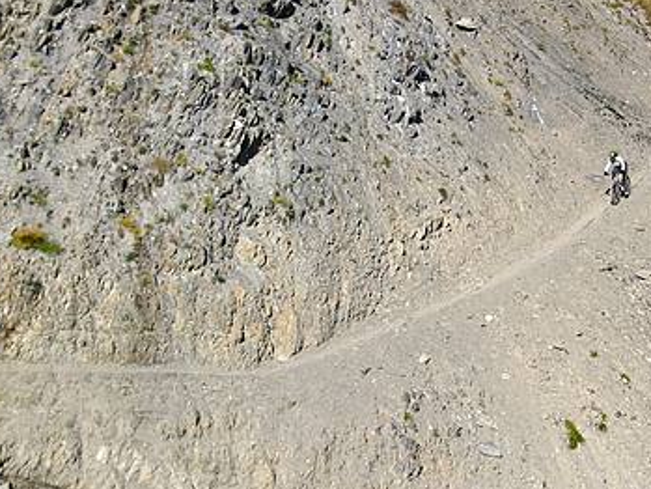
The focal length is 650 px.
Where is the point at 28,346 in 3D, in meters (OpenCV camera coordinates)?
(-9.28, 3.26, 21.60)

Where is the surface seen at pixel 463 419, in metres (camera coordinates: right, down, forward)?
(4.87, 6.14, 22.10)

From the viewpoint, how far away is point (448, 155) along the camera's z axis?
1202 inches

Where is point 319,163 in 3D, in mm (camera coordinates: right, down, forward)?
(-151, -3337, 27285)

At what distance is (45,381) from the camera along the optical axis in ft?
68.5

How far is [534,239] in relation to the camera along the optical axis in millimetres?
30043

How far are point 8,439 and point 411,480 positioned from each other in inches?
477

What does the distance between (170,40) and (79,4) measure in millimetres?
3634

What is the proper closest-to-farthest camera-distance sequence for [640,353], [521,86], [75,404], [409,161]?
[75,404]
[640,353]
[409,161]
[521,86]

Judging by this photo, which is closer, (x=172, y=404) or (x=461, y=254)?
(x=172, y=404)

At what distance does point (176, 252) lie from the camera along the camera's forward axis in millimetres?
23640

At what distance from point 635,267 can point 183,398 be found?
20.4 meters

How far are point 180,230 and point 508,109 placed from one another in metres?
19.5

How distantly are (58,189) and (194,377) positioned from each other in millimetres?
8214

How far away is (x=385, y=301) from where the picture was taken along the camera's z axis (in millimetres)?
26084

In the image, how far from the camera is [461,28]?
36646 millimetres

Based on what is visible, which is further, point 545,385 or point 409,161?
point 409,161

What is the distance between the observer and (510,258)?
2888 cm

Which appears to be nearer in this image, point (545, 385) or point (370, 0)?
point (545, 385)

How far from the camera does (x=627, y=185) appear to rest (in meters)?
33.5

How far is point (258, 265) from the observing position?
2448cm

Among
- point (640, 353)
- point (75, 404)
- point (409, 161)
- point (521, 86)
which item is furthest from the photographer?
point (521, 86)

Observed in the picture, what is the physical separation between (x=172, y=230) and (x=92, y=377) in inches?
227
